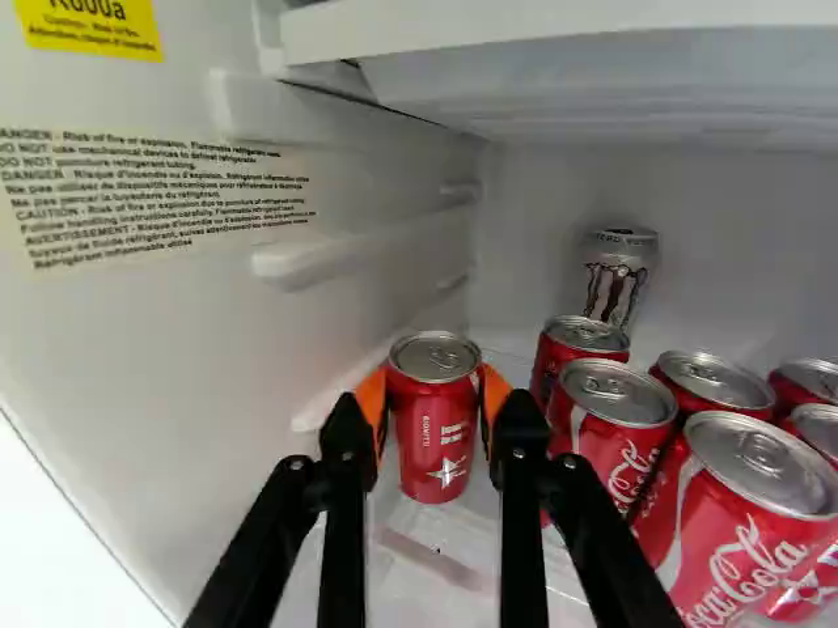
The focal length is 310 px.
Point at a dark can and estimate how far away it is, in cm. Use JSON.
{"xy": [702, 380], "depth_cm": 16.7}
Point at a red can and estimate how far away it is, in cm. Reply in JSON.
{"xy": [432, 378], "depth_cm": 14.2}
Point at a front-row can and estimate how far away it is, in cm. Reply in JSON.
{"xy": [609, 412], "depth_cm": 14.0}
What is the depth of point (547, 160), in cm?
30.3
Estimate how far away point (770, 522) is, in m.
0.103
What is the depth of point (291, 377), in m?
0.151
